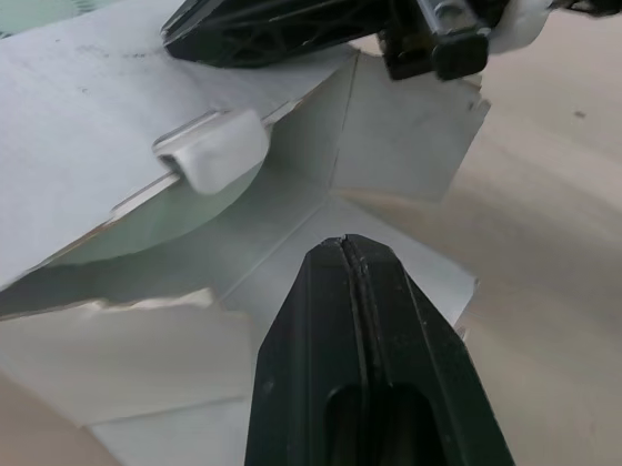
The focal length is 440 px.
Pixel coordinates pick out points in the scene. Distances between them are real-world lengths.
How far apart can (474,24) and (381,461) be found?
0.326 ft

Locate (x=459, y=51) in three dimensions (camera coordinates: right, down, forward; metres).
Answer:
(0.037, -0.046, 0.107)

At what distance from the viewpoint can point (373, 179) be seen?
215 mm

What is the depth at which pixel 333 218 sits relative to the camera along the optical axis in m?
0.21

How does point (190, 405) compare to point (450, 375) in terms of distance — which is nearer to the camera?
point (450, 375)

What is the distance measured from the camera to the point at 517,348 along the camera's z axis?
0.591ft

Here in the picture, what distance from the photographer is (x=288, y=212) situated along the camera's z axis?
0.691 ft

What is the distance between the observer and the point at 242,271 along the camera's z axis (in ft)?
0.62

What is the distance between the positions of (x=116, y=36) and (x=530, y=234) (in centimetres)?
20.5

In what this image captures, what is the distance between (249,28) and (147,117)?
42mm

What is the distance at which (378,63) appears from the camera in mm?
166

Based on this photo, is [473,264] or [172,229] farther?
[473,264]

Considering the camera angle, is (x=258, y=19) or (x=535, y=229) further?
(x=535, y=229)

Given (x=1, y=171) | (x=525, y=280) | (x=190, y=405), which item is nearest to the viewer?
(x=1, y=171)

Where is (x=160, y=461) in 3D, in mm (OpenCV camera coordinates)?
(-49, 75, 145)

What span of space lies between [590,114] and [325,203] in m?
0.21

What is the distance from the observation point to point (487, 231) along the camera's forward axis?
0.22m

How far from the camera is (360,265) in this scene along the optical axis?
7.7cm

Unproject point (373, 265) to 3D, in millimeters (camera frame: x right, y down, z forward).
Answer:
(11, 6, 77)

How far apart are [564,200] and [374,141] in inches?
4.81

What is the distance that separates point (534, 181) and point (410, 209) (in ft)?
0.27

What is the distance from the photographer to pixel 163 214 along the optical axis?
0.13 metres

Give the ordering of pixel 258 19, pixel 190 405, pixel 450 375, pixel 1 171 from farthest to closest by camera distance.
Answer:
1. pixel 190 405
2. pixel 258 19
3. pixel 1 171
4. pixel 450 375
